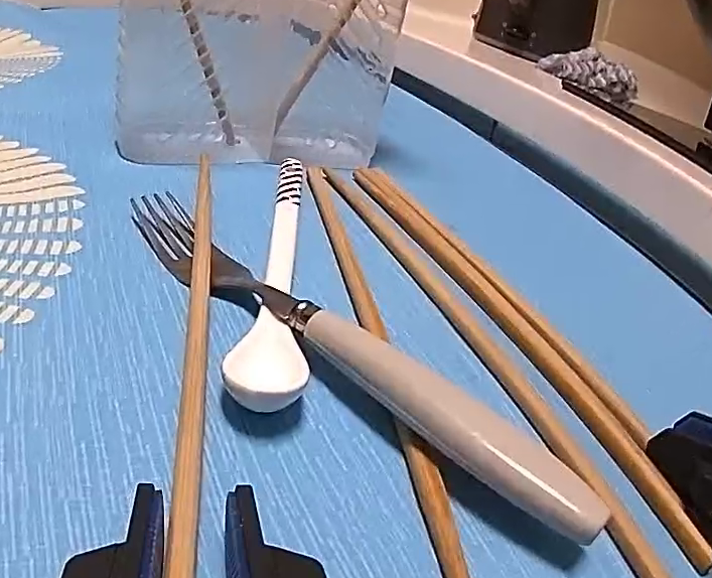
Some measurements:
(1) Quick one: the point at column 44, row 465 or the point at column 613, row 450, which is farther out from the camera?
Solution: I think the point at column 613, row 450.
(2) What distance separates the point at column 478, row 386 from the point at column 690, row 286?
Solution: ~22.9 centimetres
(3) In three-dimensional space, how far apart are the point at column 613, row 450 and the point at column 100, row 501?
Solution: Just about 15.1 centimetres.
